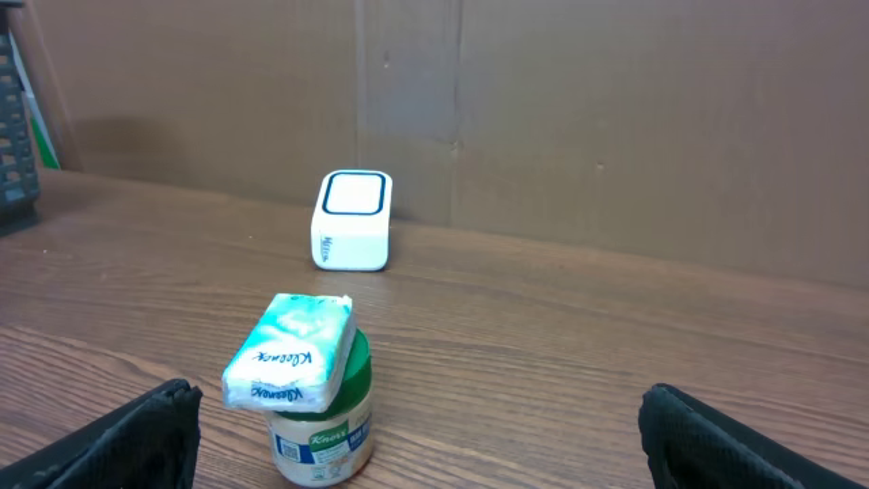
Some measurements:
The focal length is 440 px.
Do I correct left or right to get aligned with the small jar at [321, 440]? Left.
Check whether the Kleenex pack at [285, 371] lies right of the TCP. No.
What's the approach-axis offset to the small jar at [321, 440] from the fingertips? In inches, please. Around 4.3 in.
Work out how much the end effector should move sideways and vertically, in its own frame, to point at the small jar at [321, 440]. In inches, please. Left: 2.5 in, then down: 5.3 in.
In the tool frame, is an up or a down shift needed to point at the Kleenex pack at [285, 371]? Down.
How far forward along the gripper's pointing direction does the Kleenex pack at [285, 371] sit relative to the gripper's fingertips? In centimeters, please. Around 9.4 cm.
